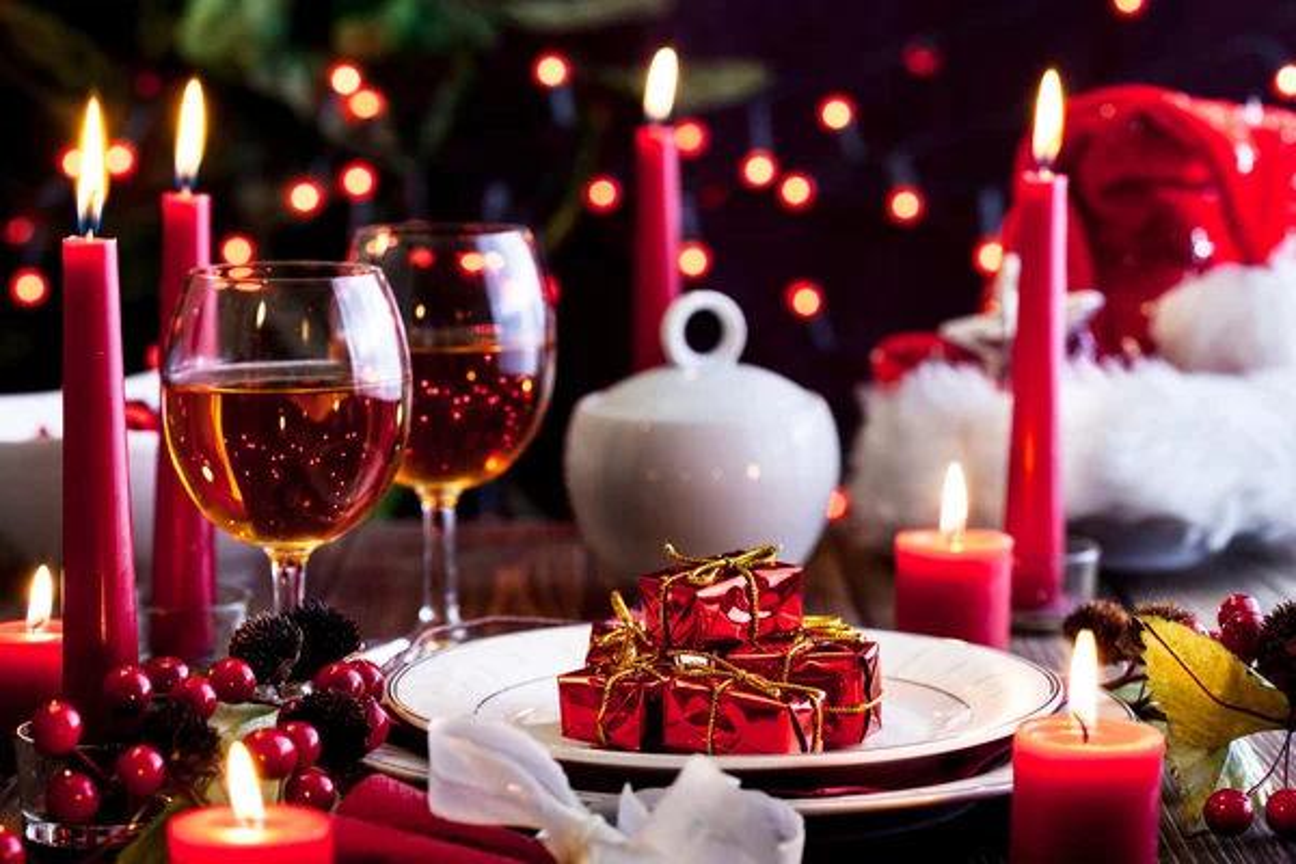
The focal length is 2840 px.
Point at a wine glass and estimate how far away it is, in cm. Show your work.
Pixel: (463, 370)
Opposite edges: (454, 621), (467, 227)
Span in the image = √((467 − 454)² + (621 − 227)²) = 394 px
Actual span ≈ 17.4 cm
Depth = focal length × actual span / span in the image = 2840 × 17.4 / 394 = 125.4 cm
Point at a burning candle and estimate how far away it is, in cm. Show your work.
Pixel: (93, 450)
Opposite edges: (93, 100), (93, 735)
Span in the image = 735 − 100 = 635 px
Actual span ≈ 22.4 cm
Depth = focal length × actual span / span in the image = 2840 × 22.4 / 635 = 100.2 cm
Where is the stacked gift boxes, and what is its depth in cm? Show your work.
Pixel: (722, 668)
Opposite edges: (558, 681), (878, 664)
Span in the image = √((878 − 558)² + (681 − 664)²) = 320 px
Actual span ≈ 11.2 cm
Depth = focal length × actual span / span in the image = 2840 × 11.2 / 320 = 99.4 cm
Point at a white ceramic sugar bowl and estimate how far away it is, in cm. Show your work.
Pixel: (700, 454)
Opposite edges: (567, 482), (834, 424)
Span in the image = √((834 − 567)² + (482 − 424)²) = 273 px
Actual span ≈ 13.0 cm
Depth = focal length × actual span / span in the image = 2840 × 13.0 / 273 = 135.2 cm
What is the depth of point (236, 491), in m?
1.073
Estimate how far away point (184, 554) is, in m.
1.226
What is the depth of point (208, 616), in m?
1.219
